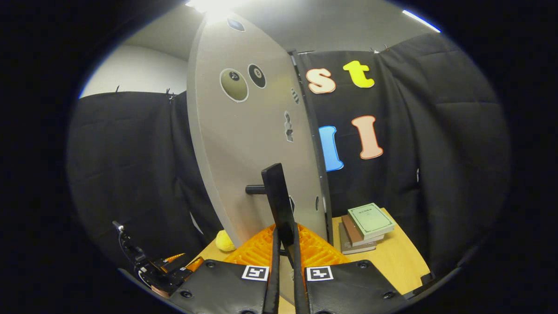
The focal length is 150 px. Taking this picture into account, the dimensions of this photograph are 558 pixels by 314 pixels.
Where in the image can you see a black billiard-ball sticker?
(256, 76)

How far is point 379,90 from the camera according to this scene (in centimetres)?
73.9

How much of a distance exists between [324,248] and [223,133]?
116mm

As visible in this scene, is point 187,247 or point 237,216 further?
point 187,247

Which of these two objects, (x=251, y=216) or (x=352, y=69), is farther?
(x=352, y=69)

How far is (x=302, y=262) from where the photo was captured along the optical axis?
0.065m

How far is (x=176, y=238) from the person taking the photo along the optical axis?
684 mm

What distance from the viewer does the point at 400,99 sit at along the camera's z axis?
0.645m

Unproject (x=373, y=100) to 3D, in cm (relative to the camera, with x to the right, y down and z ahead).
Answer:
(60.5, -43.3, 76.4)

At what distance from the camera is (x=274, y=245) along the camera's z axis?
0.271 ft

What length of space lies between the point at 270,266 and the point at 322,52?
51.18 inches

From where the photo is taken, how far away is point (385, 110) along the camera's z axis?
73.8 cm

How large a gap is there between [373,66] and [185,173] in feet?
4.977

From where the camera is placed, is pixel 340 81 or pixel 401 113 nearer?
pixel 401 113

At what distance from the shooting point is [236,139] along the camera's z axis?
0.379 feet

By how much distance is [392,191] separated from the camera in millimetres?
747

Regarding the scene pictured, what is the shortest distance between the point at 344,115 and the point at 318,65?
0.472 m

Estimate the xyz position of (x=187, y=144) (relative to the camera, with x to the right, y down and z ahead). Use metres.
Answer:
(-0.522, -0.084, 0.732)
